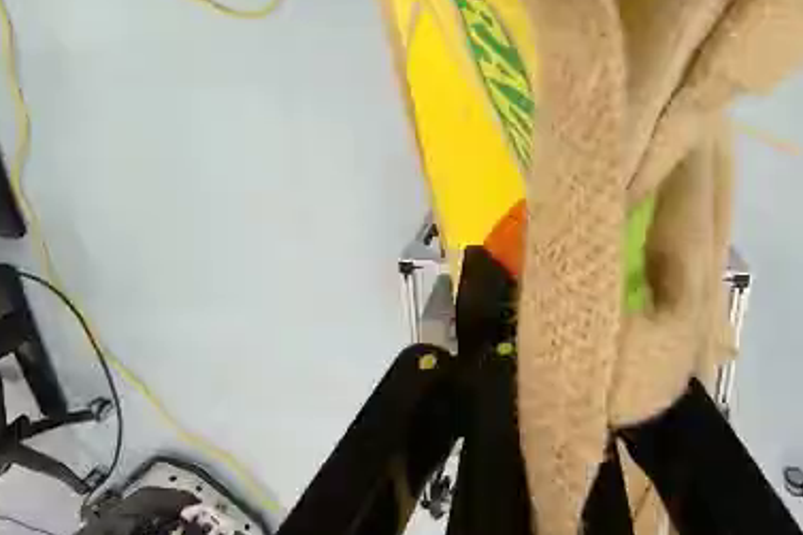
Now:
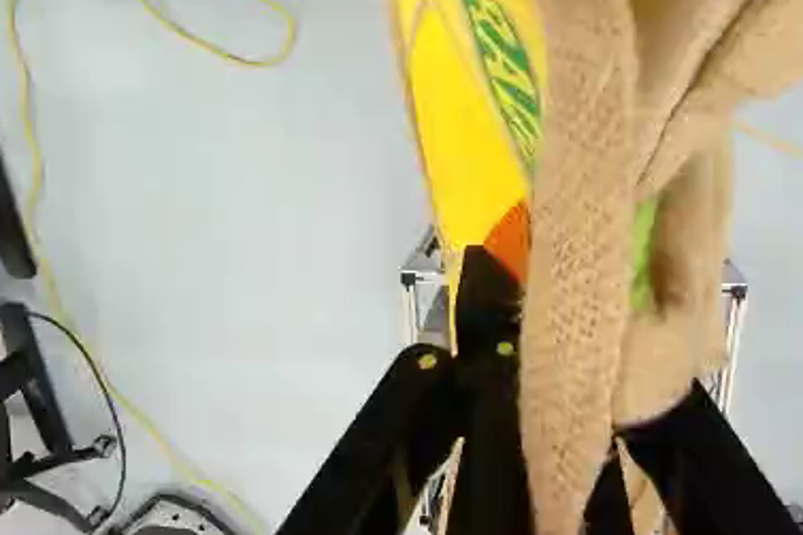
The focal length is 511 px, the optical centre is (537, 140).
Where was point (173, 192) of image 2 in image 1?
[163, 150]
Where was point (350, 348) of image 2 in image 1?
[347, 310]
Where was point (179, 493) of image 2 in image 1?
[177, 455]
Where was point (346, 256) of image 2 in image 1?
[341, 216]
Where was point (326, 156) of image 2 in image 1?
[320, 112]
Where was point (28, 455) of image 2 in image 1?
[23, 417]
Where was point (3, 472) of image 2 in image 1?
out of view
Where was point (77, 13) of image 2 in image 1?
out of view
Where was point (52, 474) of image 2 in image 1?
[47, 436]
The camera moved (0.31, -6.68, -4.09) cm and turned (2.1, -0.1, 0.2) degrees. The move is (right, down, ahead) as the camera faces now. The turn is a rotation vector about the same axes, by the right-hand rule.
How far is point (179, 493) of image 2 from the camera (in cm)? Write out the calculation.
Same point in image 1: (177, 455)
Lens distortion: small
Corrected for the turn = (177, 455) rotated by (-2.1, 0.1, -0.2) degrees = (171, 482)
Shift in y = 482 − 493 = -11 px
Pixels from centre = 482 − 140 = 342 px
Depth = (focal length × move down − pixels from centre × move ahead) / shift = (511 × (-6.68) − 342 × (-4.09)) / (-11) = (-3413.48 − (-1398.78)) / (-11) = -2014.7 / (-11) = 183.2 cm
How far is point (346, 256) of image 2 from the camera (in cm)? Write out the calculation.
Same point in image 1: (341, 216)
Lens distortion: small
Corrected for the turn = (341, 216) rotated by (-2.1, 0.1, -0.2) degrees = (341, 236)
Shift in y = 236 − 256 = -20 px
Pixels from centre = 236 − 140 = 96 px
Depth = (focal length × move down − pixels from centre × move ahead) / shift = (511 × (-6.68) − 96 × (-4.09)) / (-20) = (-3413.48 − (-392.64)) / (-20) = -3020.84 / (-20) = 151.0 cm
